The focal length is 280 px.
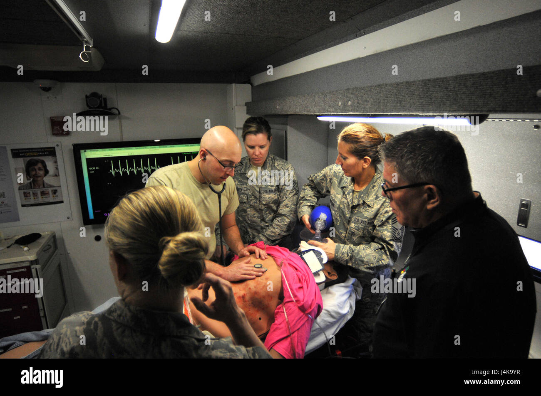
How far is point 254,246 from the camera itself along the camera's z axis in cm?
182

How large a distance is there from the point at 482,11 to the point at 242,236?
2.15m

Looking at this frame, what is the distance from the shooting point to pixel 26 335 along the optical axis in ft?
3.57

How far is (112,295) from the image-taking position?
325 cm

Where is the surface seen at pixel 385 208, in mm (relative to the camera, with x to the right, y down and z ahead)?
(718, 68, 1757)

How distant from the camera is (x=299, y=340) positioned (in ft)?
4.56

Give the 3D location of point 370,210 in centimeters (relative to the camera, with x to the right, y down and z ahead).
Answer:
(65, 8, 183)

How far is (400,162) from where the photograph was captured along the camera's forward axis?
111cm

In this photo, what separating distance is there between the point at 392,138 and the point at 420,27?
420 millimetres

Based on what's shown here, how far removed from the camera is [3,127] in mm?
2684

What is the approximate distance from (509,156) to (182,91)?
3.01 metres

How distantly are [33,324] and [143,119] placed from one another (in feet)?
7.15

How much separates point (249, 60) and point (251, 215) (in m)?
1.34

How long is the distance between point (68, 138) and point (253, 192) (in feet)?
6.73

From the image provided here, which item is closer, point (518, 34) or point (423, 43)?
point (518, 34)

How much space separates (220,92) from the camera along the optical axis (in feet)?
10.9

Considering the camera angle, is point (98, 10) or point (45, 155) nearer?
point (98, 10)

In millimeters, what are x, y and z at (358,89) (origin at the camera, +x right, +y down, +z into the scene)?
(423, -522, 1342)

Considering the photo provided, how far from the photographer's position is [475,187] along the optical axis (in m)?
1.75

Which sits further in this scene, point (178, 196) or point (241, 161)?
point (241, 161)

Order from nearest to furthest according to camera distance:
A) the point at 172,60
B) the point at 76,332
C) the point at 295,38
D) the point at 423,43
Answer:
1. the point at 76,332
2. the point at 423,43
3. the point at 295,38
4. the point at 172,60

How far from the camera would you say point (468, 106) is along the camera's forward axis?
82 cm

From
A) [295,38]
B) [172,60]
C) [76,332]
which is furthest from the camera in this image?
[172,60]
